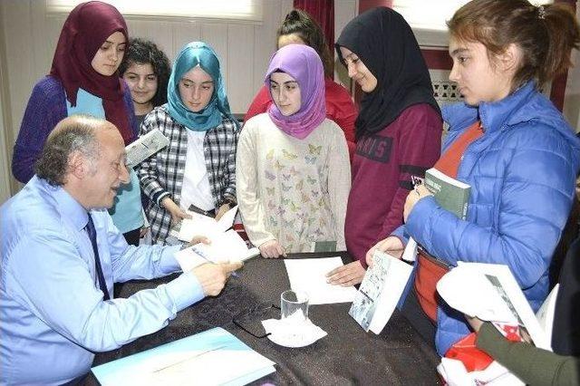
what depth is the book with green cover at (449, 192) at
Estimated at 155 centimeters.

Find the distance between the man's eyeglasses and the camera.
It's roughly 164 centimeters from the lens.

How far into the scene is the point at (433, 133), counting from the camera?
Approximately 200 centimeters.

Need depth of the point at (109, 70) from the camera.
About 242 centimeters from the camera.

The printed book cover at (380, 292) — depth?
Somewhere near 157 centimeters.

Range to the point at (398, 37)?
Roughly 211 centimeters.

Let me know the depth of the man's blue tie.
174 centimeters from the camera.

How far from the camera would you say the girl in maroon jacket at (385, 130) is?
That's 209 centimeters.

